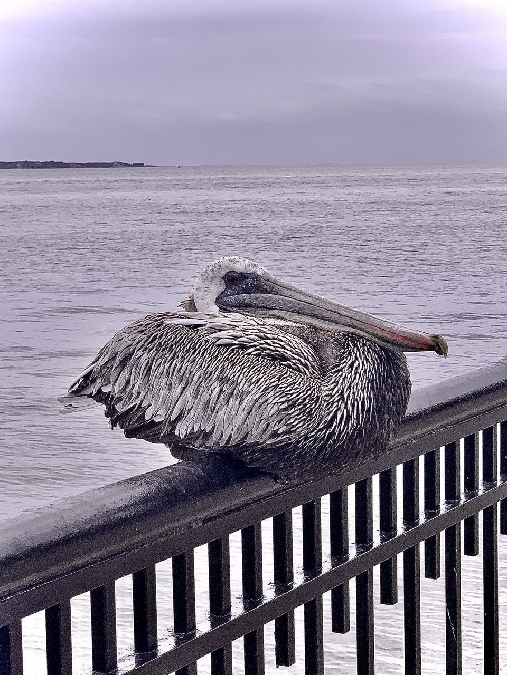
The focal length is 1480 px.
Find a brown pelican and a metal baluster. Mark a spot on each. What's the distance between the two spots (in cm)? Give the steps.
Brown pelican: at (255, 375), depth ~ 189.7 cm
Metal baluster: at (284, 578), depth ~ 187.7 cm
Offset in the image plane ~ 25.9 cm
Depth offset = 189.7 - 187.7 = 2.0 cm
Total distance = sqrt(offset in the image plane**2 + depth offset**2) = sqrt(25.9**2 + 2.0**2) = 26.0 cm
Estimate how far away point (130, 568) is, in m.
1.69
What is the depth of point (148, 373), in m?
1.95
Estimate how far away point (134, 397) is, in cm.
196.1
